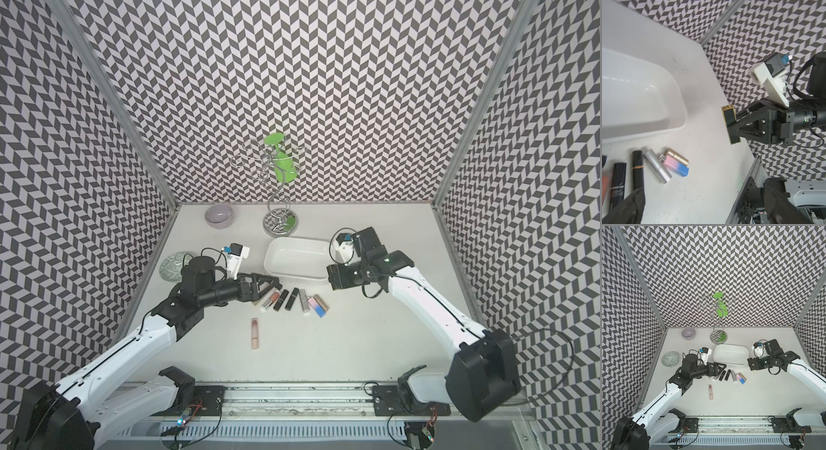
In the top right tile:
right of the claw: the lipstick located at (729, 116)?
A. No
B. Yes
B.
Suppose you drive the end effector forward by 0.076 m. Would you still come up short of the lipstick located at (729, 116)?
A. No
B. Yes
B.
